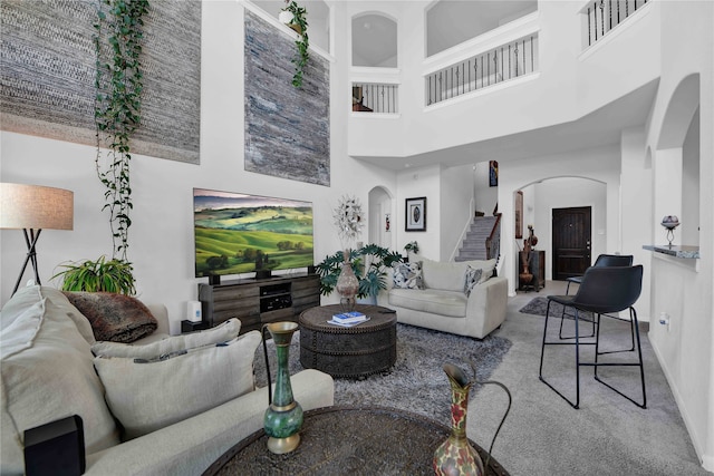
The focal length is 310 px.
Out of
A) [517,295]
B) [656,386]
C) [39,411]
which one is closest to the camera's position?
[39,411]

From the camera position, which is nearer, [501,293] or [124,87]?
[124,87]

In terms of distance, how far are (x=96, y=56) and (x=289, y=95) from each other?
2277 millimetres

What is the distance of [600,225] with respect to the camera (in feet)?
25.4

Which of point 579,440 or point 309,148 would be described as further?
point 309,148

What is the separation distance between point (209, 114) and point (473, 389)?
3.97 meters

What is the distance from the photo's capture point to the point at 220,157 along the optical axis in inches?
150

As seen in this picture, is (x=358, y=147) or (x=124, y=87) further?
(x=358, y=147)

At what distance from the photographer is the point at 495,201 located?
9211 millimetres

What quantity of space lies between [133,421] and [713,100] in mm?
2814

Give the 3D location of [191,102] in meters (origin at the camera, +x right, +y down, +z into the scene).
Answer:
(-1.89, -1.56, 3.54)

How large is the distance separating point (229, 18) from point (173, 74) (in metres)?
1.18

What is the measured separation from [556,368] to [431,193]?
4298mm

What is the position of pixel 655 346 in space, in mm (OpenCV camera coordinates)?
(2906, 1054, 3012)

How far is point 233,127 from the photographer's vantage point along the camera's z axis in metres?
3.94

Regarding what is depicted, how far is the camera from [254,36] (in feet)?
13.7

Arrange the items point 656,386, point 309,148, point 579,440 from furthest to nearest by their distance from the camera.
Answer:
point 309,148, point 656,386, point 579,440

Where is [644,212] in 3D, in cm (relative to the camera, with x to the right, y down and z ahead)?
(392, -35, 422)

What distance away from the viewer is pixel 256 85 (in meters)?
4.17

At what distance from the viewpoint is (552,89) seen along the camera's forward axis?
419 cm

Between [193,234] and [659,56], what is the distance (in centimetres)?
504

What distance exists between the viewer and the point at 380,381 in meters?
2.42

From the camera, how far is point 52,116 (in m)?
2.62
